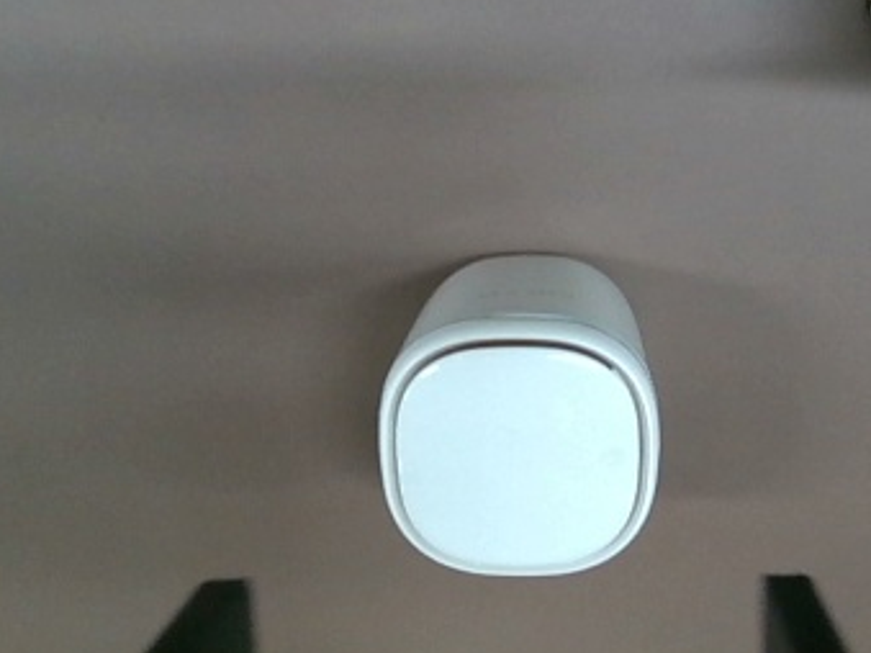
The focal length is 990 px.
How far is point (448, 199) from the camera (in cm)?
57.4
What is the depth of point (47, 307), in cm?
59.2
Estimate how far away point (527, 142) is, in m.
0.565
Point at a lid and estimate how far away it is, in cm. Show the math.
Pixel: (520, 456)
Endpoints: (389, 460), (651, 460)
Apparent span = 651 − 389 = 262 px
Actual span ≈ 12.6 cm
Distance from the camera = focal length × actual span / apparent span = 990 × 12.6 / 262 = 47.6 cm
